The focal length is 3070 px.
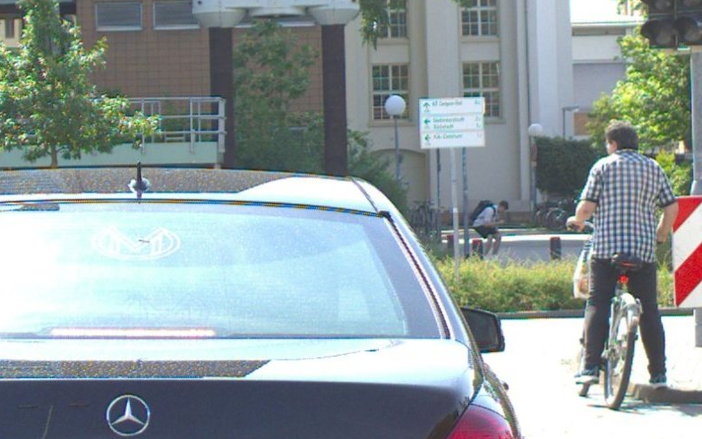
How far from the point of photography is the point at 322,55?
74835 mm

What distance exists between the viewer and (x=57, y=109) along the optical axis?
162 feet

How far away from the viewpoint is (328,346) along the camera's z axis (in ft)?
21.7

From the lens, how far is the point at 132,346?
6.50 metres

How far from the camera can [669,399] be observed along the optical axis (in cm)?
2069

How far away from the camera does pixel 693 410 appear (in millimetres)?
19972
